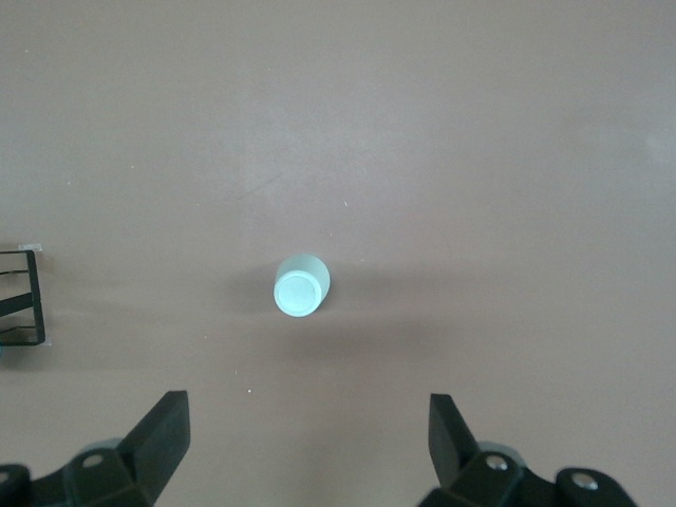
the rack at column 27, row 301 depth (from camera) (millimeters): 541
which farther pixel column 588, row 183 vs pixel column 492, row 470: pixel column 588, row 183
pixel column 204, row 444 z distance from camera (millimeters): 594
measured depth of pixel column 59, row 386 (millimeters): 579
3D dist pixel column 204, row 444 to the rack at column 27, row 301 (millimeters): 311
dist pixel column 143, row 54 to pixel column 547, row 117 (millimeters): 535
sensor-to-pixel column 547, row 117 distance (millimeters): 539
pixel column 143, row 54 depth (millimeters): 522
